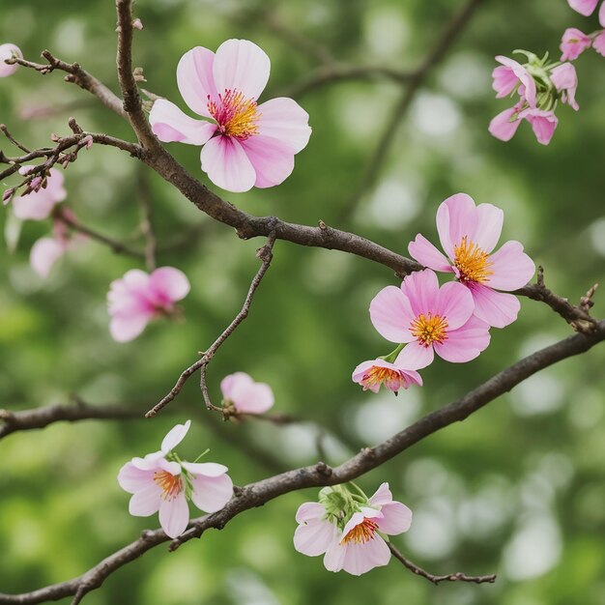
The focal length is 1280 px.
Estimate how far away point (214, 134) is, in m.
0.35
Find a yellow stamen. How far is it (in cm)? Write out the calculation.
Pixel: (472, 262)
Opposite edges: (460, 242), (483, 281)
Apparent span = √((483 - 460)² + (281 - 242)²) = 45 px
True span ≈ 1.3 cm
Distance = focal length · true span / apparent span = 1280 · 1.3 / 45 = 37.0 cm
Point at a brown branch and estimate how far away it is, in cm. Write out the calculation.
Pixel: (226, 332)
Opposite edges: (153, 416), (274, 236)
Apparent span = √((274 - 153)² + (416 - 236)²) = 217 px
True span ≈ 5.5 cm
Distance = focal length · true span / apparent span = 1280 · 5.5 / 217 = 32.4 cm
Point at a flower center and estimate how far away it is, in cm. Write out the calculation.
Pixel: (235, 114)
Opposite edges: (209, 95), (257, 132)
Apparent span = √((257 - 209)² + (132 - 95)²) = 61 px
True span ≈ 1.7 cm
Distance = focal length · true span / apparent span = 1280 · 1.7 / 61 = 35.7 cm
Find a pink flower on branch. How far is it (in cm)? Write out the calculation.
Pixel: (234, 117)
Opposite edges: (184, 55), (284, 179)
Apparent span = √((284 - 184)² + (179 - 55)²) = 159 px
True span ≈ 4.3 cm
Distance = focal length · true span / apparent span = 1280 · 4.3 / 159 = 34.6 cm
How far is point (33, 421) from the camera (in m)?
0.43
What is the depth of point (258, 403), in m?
0.47
